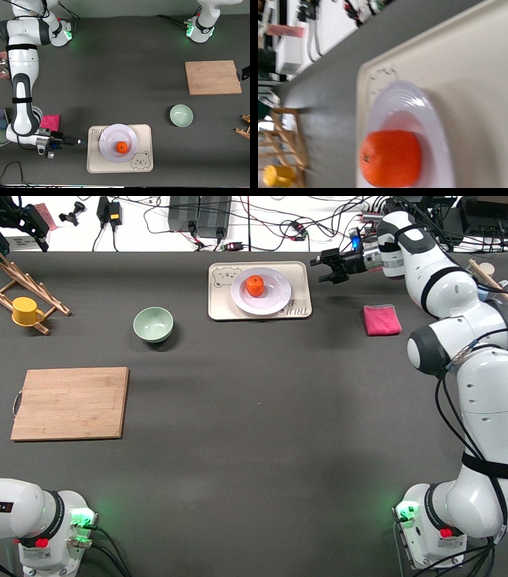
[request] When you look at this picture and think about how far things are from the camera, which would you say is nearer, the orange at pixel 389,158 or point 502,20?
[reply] point 502,20
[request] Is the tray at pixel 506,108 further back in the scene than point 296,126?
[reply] No.
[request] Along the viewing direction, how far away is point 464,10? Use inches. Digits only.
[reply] 12.2
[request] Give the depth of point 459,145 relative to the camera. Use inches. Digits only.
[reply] 11.8
